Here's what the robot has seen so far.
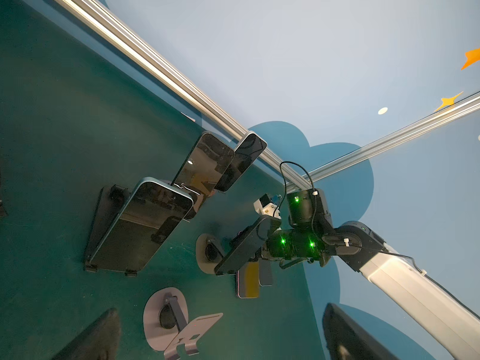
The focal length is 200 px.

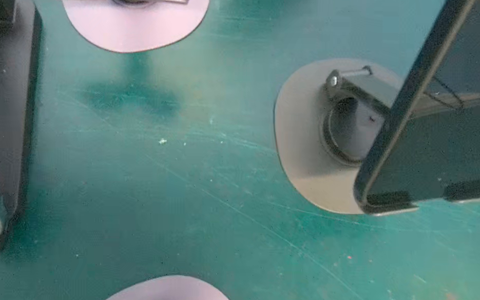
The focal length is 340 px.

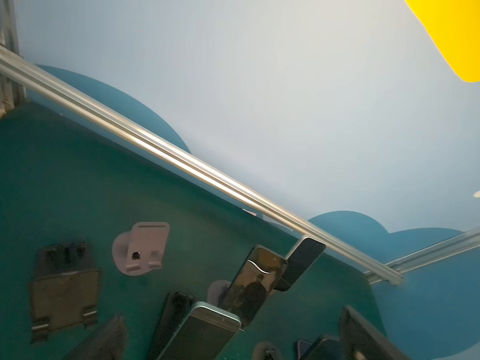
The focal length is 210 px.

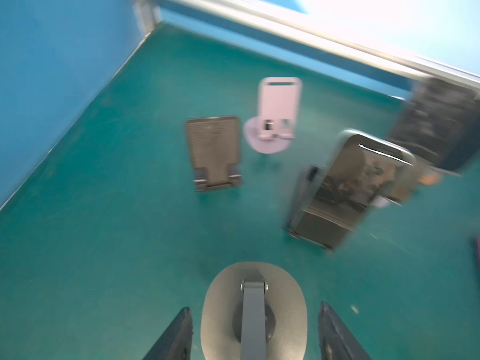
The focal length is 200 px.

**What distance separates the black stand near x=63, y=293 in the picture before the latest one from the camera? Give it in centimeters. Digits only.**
23

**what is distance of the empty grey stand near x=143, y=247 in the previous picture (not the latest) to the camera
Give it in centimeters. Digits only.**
32

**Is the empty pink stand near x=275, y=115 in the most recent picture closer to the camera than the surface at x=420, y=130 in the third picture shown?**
Yes

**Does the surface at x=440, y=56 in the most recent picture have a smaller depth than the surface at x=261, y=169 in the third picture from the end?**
No

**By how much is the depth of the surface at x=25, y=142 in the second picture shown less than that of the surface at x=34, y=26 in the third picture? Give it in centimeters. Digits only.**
20

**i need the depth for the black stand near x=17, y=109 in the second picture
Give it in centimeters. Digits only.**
16

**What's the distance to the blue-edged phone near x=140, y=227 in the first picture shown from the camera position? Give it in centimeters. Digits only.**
23

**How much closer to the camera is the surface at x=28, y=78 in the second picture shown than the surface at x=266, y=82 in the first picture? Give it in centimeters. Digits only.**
36

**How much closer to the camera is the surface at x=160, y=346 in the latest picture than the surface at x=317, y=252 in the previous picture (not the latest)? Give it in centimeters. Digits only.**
37

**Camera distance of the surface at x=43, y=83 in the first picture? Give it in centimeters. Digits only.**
29

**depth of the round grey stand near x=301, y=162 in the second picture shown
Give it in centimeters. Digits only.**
19

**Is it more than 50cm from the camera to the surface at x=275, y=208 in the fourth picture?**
No

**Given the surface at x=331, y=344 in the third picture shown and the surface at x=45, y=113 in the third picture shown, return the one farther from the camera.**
surface at x=45, y=113 in the third picture shown

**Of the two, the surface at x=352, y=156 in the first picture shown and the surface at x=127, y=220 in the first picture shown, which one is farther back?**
surface at x=352, y=156 in the first picture shown

